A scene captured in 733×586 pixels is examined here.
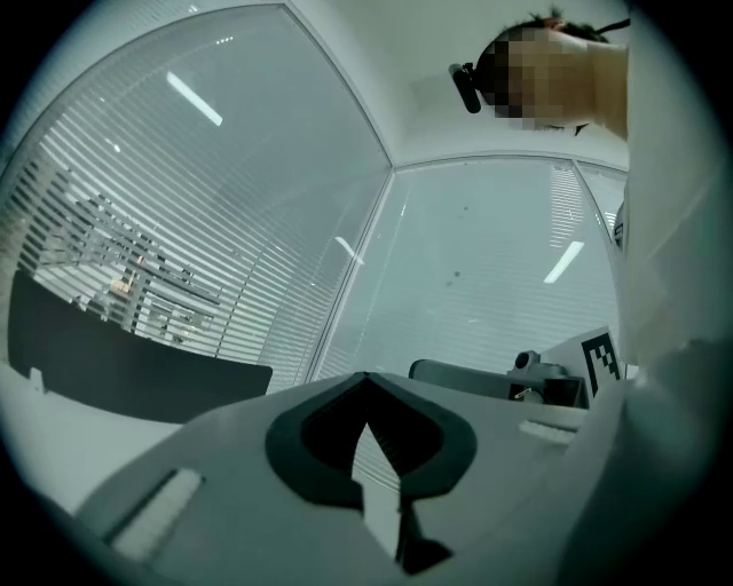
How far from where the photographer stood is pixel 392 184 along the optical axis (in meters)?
1.011

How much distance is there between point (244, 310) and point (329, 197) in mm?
547

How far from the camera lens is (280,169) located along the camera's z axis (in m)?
0.469

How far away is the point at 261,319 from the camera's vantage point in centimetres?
51.7

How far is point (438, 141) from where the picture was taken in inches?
38.52

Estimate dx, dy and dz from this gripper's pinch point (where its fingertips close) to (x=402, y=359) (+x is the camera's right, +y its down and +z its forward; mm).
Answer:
(119, 195, 475)

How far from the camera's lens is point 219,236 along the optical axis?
1.218ft

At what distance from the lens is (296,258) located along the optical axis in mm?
597

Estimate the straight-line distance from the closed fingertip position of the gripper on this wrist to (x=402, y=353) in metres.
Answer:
0.528

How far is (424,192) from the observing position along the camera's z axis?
0.854m

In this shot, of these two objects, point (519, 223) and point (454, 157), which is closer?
point (519, 223)

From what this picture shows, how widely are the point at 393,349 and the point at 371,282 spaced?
316 millimetres

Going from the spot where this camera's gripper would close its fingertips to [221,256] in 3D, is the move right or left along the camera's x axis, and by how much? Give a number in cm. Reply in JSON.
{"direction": "left", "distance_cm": 40.6}

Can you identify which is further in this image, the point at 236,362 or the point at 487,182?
the point at 487,182

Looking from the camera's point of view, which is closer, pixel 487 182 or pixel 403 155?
pixel 487 182

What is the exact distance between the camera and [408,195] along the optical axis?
2.960 ft

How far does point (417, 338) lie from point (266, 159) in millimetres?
785

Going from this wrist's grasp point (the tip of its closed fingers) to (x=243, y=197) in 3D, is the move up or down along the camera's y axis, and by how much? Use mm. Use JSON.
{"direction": "up", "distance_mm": 323}

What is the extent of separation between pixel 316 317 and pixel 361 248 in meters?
0.410

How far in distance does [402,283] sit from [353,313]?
0.827ft

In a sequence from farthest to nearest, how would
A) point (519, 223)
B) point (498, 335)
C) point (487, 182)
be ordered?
point (487, 182) → point (519, 223) → point (498, 335)

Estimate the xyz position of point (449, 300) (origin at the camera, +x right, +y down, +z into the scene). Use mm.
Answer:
(297, 36, 587)

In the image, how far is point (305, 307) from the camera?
0.665m

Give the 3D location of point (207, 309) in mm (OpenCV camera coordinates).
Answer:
(-435, 52, 373)

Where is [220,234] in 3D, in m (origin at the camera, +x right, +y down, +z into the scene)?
(-0.395, -0.153, 0.372)

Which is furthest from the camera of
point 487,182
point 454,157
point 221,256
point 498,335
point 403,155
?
point 403,155

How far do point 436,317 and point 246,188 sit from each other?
74.1 cm
